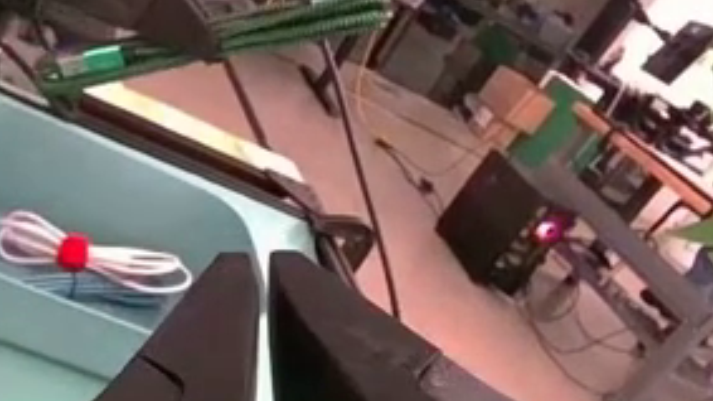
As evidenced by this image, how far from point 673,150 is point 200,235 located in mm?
3622

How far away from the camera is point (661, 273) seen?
334.3cm

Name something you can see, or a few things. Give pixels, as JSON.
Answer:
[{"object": "red tie", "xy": [74, 250]}]

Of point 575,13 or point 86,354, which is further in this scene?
point 575,13

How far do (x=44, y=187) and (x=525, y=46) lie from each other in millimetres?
4902

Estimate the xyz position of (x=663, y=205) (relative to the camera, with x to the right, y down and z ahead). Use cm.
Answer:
(130.0, 1.2, 386.0)

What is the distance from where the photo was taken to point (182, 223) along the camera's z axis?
55.7 cm

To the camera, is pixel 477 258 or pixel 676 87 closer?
pixel 477 258

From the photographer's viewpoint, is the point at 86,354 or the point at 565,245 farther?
the point at 565,245

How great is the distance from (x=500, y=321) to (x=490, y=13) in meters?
2.370

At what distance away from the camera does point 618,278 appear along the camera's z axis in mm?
3664

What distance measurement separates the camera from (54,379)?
1.377 ft

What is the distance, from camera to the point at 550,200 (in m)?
3.532

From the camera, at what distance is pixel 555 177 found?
3.736 meters

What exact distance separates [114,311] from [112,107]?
0.950 ft

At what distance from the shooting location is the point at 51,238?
491 mm

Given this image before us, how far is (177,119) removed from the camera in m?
0.808

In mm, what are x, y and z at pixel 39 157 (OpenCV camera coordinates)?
(-204, -27, 500)
